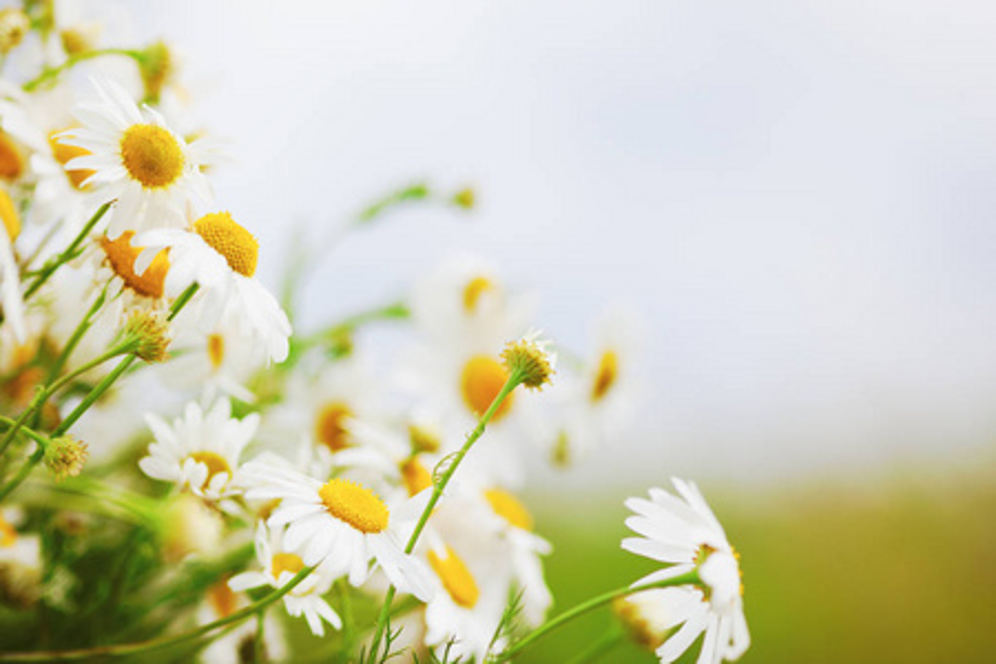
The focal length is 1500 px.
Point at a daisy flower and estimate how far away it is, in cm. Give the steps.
Position in the image: (339, 525)
Opposite edges: (246, 472), (426, 574)
Apparent size = sqrt((426 - 246)^2 + (574 - 472)^2) = 207 px
Actual size ≈ 3.9 cm
Depth = focal length * actual size / apparent size = 1500 * 3.9 / 207 = 28.3 cm
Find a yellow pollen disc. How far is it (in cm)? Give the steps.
Position in the image: (355, 505)
Opposite edges: (322, 488), (386, 525)
Apparent size = sqrt((386 - 322)^2 + (525 - 488)^2) = 74 px
Actual size ≈ 1.4 cm
Depth = focal length * actual size / apparent size = 1500 * 1.4 / 74 = 28.4 cm
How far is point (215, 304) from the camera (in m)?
0.289
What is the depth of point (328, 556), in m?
0.275
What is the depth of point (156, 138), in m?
0.291
